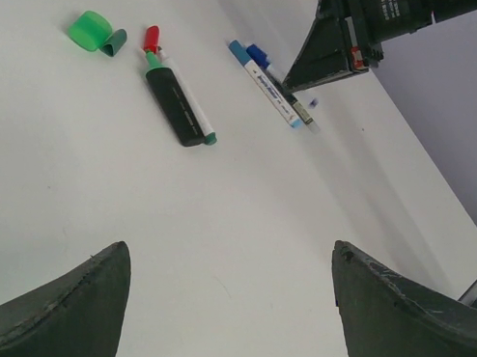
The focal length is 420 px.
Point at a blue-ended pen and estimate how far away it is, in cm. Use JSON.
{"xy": [283, 107], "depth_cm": 46.9}
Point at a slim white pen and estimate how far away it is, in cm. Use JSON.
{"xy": [166, 59], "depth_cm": 38.5}
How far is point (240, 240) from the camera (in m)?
0.336
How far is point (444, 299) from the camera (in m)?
0.095
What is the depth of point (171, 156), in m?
0.337
